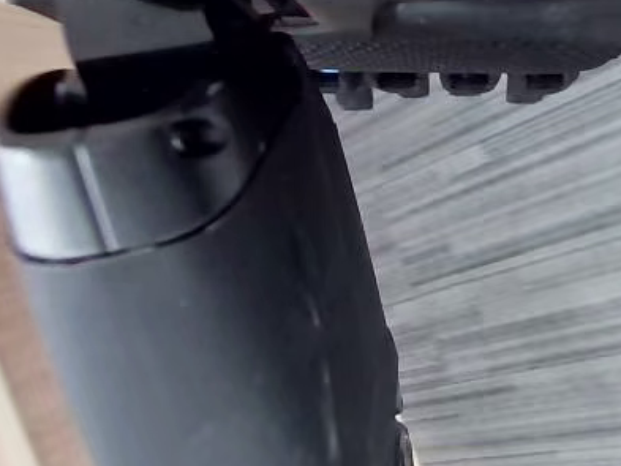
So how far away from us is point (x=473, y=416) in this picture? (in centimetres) roughly 76.1 cm
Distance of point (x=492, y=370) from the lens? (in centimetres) roughly 71.9 cm
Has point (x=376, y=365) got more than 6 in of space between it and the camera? no
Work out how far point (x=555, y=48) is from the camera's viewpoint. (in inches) roughly 2.6 in
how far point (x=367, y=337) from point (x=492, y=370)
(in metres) roughly 0.731 m
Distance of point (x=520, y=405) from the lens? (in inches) roughly 27.7 in
